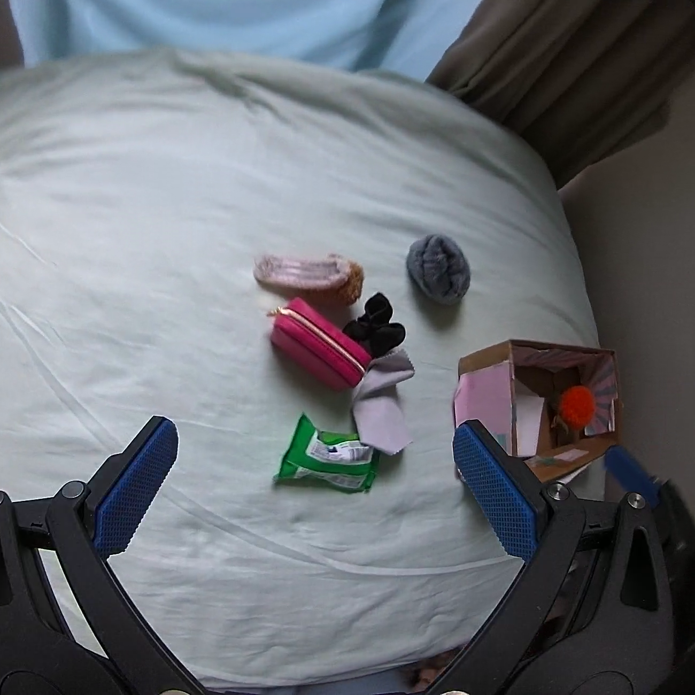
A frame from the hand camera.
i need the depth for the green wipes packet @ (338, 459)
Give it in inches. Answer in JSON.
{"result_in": 11.4}
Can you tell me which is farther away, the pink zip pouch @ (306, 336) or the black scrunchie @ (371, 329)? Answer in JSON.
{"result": "black scrunchie"}
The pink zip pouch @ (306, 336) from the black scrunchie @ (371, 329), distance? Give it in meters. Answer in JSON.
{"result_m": 0.091}
